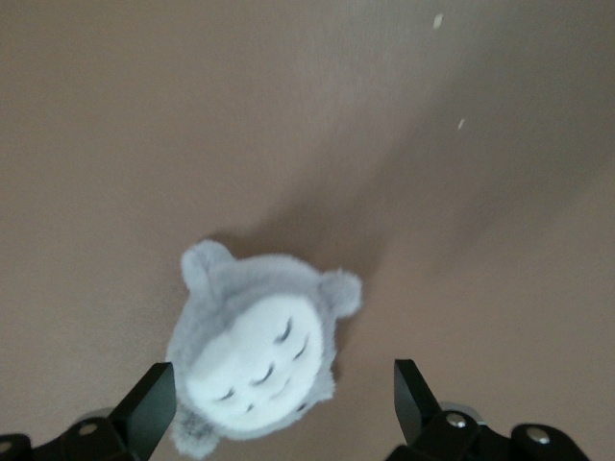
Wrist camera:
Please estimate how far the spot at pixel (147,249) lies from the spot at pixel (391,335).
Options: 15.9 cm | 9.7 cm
15.9 cm
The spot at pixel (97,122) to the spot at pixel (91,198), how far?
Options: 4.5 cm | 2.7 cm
4.5 cm
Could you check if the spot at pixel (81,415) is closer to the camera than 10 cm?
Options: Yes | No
No
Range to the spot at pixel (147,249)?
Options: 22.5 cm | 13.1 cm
22.5 cm
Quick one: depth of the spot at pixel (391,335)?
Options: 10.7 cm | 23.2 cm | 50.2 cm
23.2 cm
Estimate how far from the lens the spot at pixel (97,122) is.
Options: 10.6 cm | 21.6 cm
21.6 cm
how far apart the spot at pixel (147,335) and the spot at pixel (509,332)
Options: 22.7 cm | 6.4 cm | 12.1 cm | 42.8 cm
22.7 cm
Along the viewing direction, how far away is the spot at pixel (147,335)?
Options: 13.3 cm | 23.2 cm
23.2 cm
